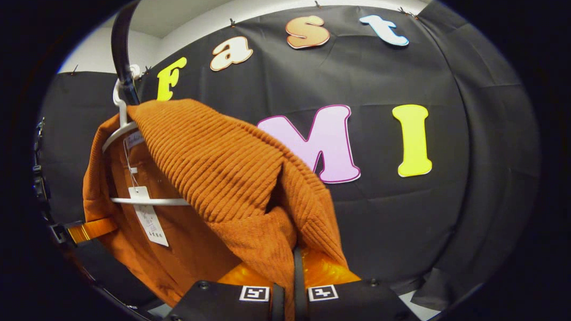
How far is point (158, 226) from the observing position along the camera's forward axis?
0.466 feet

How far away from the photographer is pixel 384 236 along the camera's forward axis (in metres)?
0.527

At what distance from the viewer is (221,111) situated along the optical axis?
68.2cm

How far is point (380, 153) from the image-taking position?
1.705ft

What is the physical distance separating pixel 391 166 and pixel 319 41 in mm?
648

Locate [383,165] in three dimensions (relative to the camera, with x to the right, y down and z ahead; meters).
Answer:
(0.337, 0.020, 0.519)

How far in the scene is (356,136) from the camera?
540 mm

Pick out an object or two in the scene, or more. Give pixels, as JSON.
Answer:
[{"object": "jacket", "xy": [221, 163]}, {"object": "hanger", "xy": [122, 126]}, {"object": "rail", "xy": [122, 57]}]

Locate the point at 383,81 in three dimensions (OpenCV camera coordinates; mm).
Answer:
(372, -340, 502)

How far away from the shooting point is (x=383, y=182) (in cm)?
52.1

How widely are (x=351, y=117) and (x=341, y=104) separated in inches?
2.47

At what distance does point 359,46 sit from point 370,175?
1.998 feet

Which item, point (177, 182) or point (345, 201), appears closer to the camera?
point (177, 182)

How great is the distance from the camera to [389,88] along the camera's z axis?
0.496m

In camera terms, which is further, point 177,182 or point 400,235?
point 400,235

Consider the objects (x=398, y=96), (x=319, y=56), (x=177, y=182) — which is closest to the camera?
(x=177, y=182)

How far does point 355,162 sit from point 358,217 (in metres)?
0.231

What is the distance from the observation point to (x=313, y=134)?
1.909 ft
